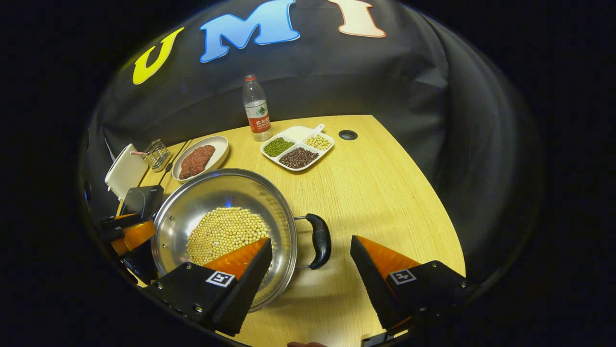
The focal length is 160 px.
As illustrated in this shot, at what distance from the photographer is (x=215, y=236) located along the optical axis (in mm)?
228

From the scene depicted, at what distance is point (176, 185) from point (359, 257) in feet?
1.62

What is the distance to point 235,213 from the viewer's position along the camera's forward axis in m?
0.27

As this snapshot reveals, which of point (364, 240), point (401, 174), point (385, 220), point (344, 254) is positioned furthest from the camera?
point (401, 174)

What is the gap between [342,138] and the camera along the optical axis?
0.41 m

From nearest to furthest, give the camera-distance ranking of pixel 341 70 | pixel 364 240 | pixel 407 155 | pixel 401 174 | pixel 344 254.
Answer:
pixel 364 240
pixel 344 254
pixel 401 174
pixel 407 155
pixel 341 70

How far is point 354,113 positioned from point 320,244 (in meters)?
0.53

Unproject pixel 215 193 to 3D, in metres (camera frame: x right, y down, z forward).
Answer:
(-0.183, 0.035, 0.263)

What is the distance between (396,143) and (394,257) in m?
0.39

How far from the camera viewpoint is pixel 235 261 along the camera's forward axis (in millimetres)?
91

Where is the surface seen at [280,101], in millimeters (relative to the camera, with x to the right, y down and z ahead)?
(-98, -295, 467)

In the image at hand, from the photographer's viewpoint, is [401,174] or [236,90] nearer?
[401,174]

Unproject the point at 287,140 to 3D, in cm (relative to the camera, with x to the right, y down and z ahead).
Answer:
(-5.9, -11.3, 40.8)

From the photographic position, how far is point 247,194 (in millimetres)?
255

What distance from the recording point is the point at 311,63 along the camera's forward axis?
1.194 ft

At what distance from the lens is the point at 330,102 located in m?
0.48

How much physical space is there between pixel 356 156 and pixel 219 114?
507 mm

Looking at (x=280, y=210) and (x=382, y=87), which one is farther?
(x=382, y=87)

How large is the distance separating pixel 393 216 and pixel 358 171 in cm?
13.1

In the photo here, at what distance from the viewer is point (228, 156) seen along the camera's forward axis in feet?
1.31

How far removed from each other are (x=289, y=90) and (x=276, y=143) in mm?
228

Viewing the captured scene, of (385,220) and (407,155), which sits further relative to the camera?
(407,155)

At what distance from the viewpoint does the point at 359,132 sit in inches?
16.93
